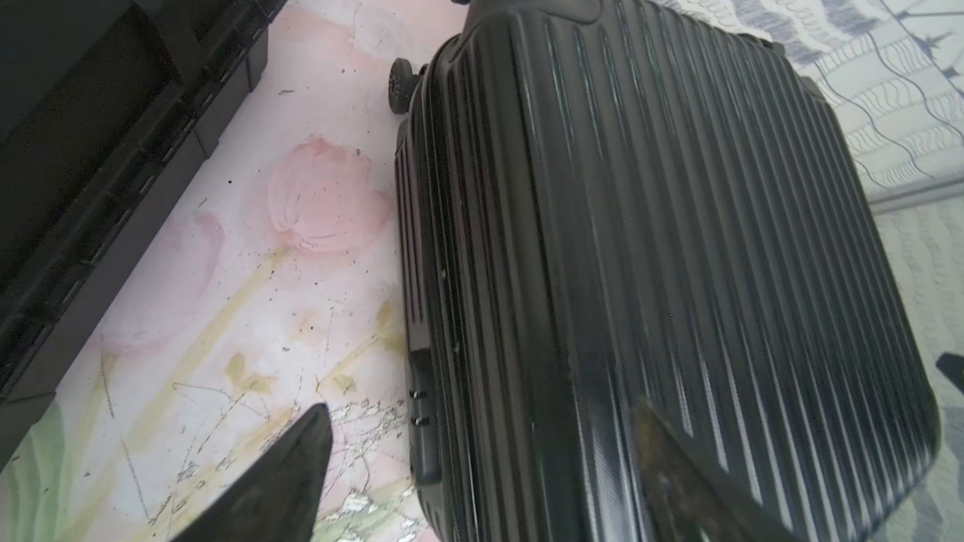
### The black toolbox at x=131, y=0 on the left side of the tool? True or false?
true

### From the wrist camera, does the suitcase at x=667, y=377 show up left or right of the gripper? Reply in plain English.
The lateral correction needed for the suitcase at x=667, y=377 is to the right.

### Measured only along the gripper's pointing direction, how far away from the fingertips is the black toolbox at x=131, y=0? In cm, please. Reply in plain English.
Counting only the direction the gripper points, the black toolbox at x=131, y=0 is ahead of the jaw tips by 12.4 centimetres.

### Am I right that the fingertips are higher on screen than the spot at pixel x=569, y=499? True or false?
True.

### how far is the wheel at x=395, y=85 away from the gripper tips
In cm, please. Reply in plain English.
From the end effector fingertips to the wheel at x=395, y=85 it is 33.9 centimetres.

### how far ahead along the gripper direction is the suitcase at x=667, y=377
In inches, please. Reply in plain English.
Only counting the approach direction, the suitcase at x=667, y=377 is forward of the fingertip plane by 1.8 inches.

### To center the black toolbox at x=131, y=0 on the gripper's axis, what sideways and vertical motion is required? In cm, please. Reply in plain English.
To center the black toolbox at x=131, y=0 on the tool axis, the gripper moves 15.9 centimetres to the left and 9.7 centimetres up.

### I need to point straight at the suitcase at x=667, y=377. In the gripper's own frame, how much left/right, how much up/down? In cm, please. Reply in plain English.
The in-plane displacement from the gripper axis to the suitcase at x=667, y=377 amounts to 7.6 centimetres to the right and 3.6 centimetres down.

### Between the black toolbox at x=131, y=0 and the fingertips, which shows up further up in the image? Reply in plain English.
In the image, the black toolbox at x=131, y=0 appears further up.

